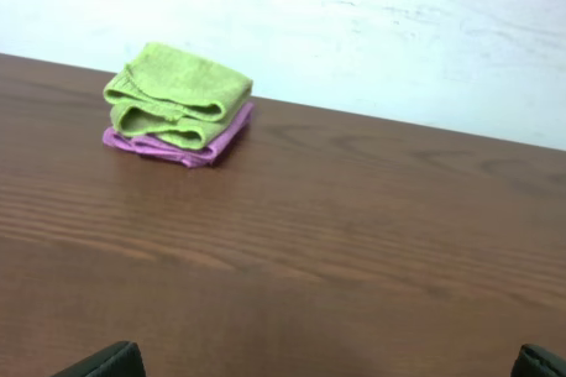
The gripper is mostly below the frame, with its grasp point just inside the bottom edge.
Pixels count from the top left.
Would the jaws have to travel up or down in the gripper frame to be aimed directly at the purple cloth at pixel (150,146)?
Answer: Down.
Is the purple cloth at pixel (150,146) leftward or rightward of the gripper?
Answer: Left!
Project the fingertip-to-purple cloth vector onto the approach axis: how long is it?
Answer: 327 mm forward.
